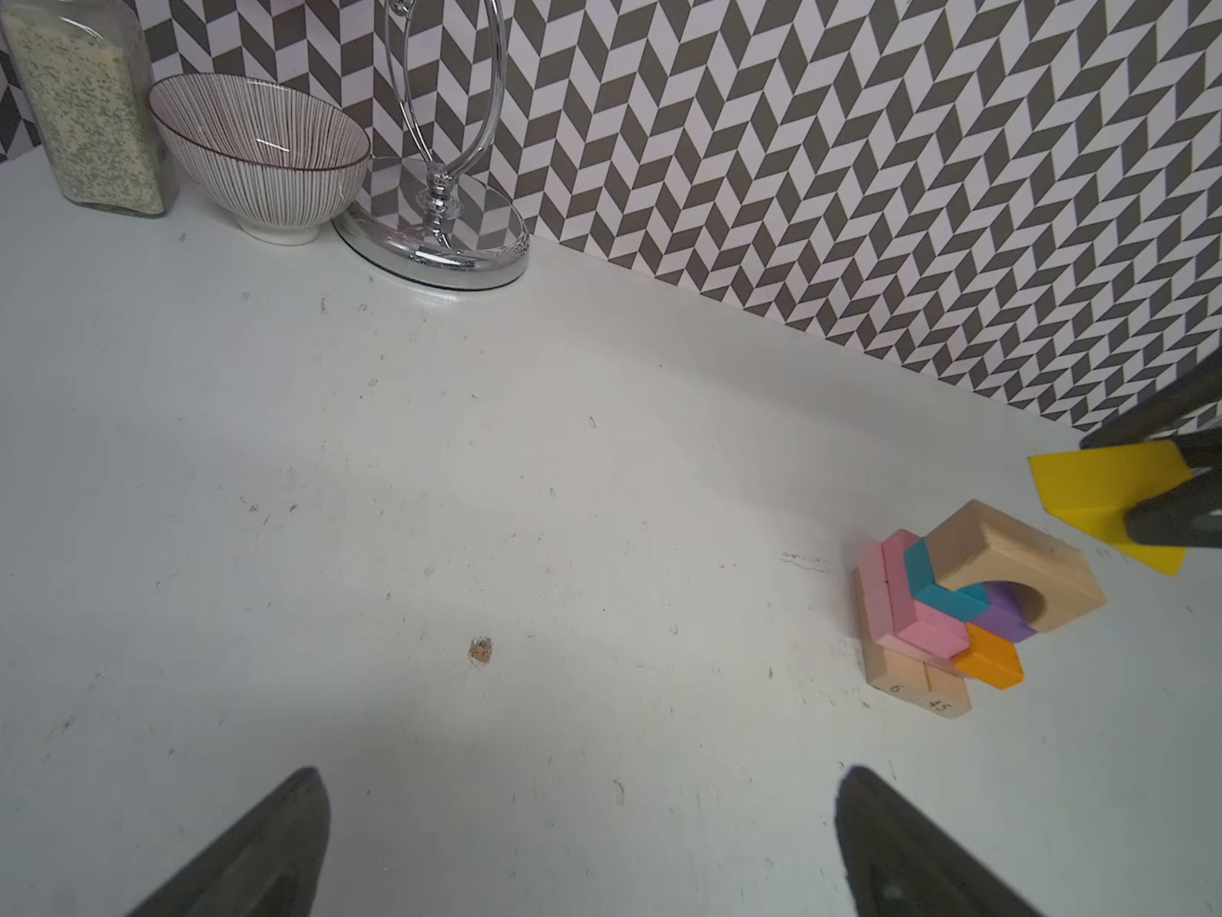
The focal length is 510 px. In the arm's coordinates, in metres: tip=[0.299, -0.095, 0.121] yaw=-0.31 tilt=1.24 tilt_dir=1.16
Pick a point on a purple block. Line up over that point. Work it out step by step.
Purple block: at (1000, 619)
Spot straight below the gripper: (471, 891)
Offset right in the picture ≈ 0.235 m
Offset up in the picture ≈ 0.104 m
Picture right, in the arm's axes = (cos(yaw), sin(yaw)) = (cos(-0.31), sin(-0.31)) = (0.952, -0.305)
Picture up, in the arm's axes = (-sin(yaw), cos(yaw)) = (0.305, 0.952)
Move = offset right * picture right + offset up * picture up = 0.235 * (0.952, -0.305) + 0.104 * (0.305, 0.952) = (0.255, 0.027) m
Target = tip + move = (0.299, -0.095) + (0.255, 0.027) = (0.554, -0.068) m
Distance to move = sqrt(0.255^2 + 0.027^2) = 0.256 m
Already lined up (within 0.02 m)? 0.256 >= 0.02, so no
